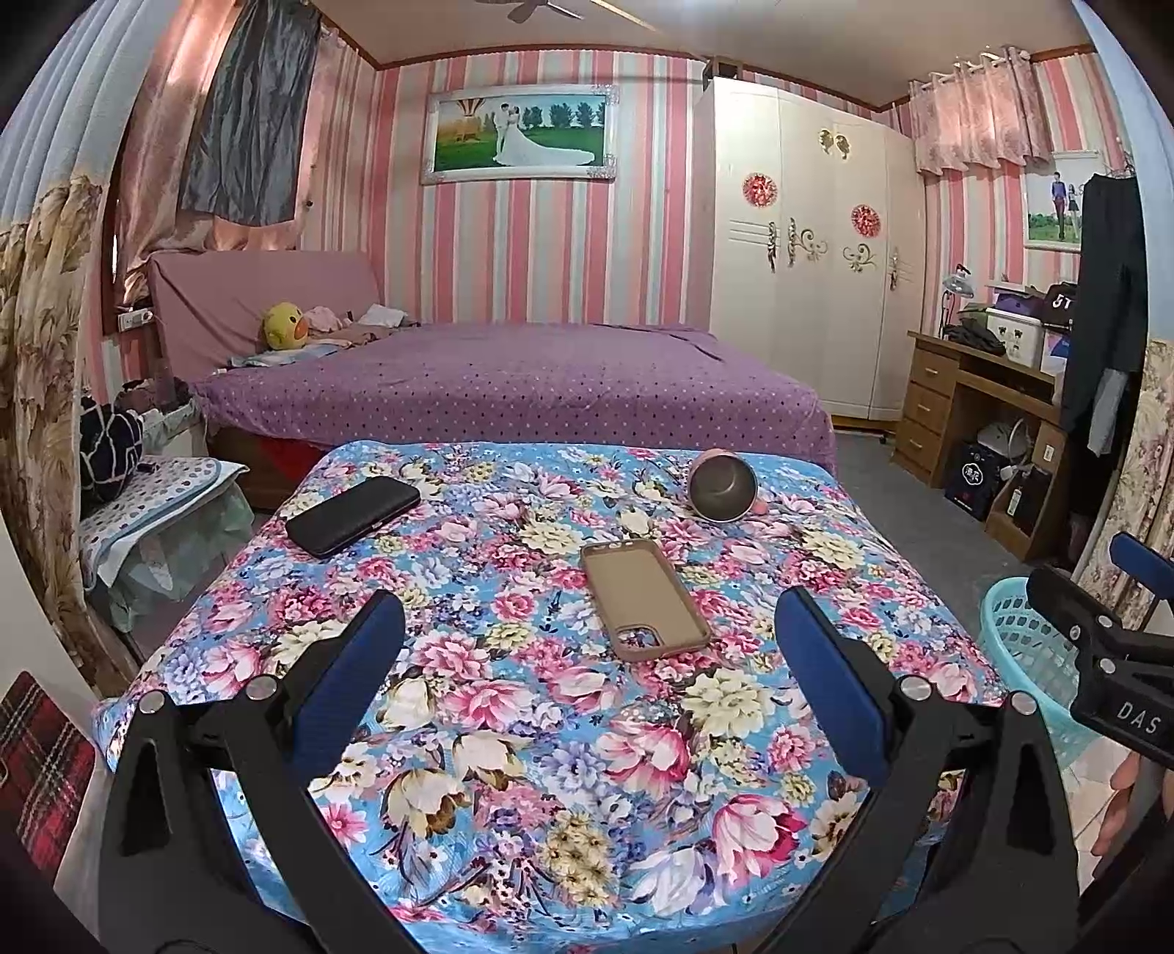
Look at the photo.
Taking the pink mug as the fixed target, in which direction, right or left, must the black phone travel within the frame? Right
Quick check: is the pink mug narrow enough for fingers that open to 6 centimeters? Write 1 for yes and 0 for no. 0
